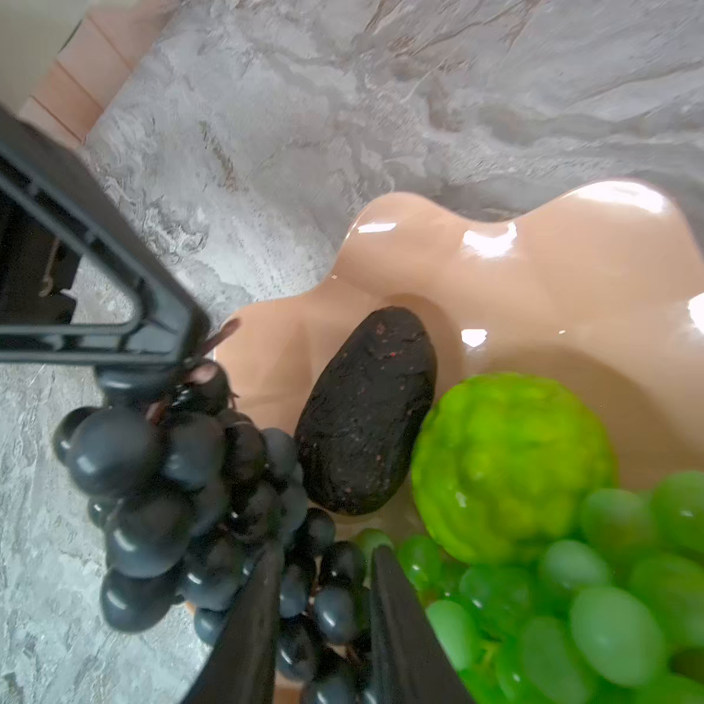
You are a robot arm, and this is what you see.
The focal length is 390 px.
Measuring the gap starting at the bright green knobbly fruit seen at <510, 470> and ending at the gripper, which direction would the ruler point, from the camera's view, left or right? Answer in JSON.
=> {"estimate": "left"}
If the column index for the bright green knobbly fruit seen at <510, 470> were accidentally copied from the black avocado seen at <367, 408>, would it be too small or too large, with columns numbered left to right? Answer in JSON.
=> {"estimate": "too small"}
